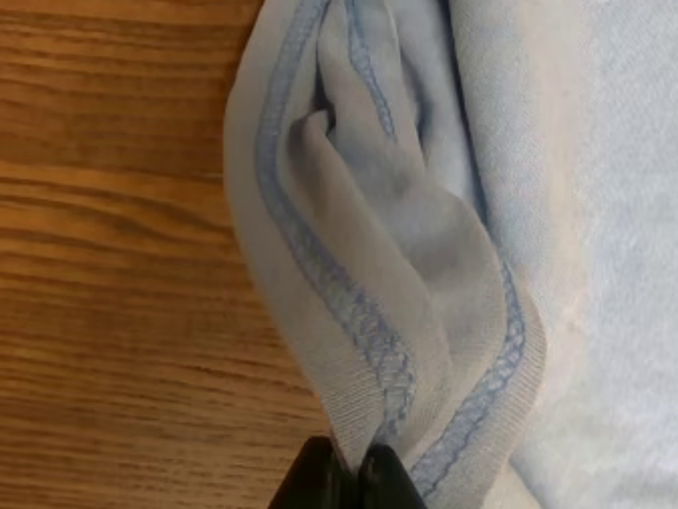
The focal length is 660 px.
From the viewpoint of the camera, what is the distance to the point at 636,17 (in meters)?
0.173

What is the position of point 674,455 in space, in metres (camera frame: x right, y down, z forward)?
(0.103, 0.062, 0.198)

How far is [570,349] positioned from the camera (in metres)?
0.190

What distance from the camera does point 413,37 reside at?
0.174m

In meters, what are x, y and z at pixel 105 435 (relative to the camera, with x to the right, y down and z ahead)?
(-0.070, 0.055, 0.200)

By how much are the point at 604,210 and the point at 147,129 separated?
0.130 metres

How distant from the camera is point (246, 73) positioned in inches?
6.78

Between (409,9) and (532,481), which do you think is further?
(532,481)

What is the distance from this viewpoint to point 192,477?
0.665ft

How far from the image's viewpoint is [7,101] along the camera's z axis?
178 mm

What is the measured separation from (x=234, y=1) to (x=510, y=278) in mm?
104

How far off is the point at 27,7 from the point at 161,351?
101 mm

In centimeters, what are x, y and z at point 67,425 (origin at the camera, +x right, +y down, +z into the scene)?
(-8.2, 5.1, 19.9)

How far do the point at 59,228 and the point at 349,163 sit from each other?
0.085m

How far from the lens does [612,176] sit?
183 mm

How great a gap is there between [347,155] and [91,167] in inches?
2.82

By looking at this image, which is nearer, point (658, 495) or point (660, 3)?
point (660, 3)

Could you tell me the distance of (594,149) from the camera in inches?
7.11

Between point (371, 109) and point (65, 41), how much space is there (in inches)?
3.30

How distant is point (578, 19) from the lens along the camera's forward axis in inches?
6.79

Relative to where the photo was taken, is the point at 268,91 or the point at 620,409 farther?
the point at 620,409
